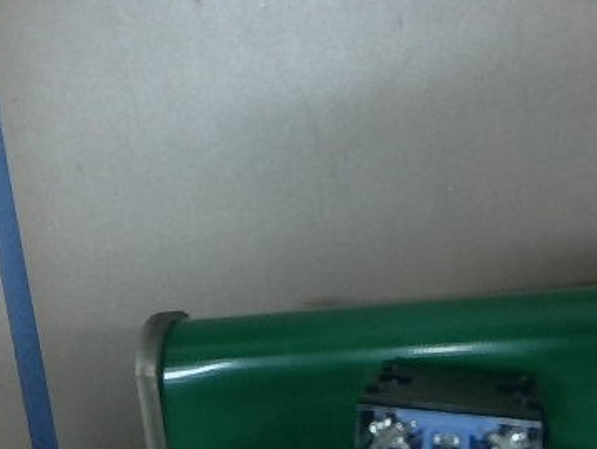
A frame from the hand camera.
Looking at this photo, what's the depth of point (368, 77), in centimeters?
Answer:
23.8 cm
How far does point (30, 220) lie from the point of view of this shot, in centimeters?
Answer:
27.3 cm
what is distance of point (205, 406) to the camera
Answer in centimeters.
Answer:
18.6 cm
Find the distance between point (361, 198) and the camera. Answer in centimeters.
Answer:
24.4 cm
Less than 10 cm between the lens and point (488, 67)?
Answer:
nope
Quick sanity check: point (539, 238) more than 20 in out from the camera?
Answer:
nope
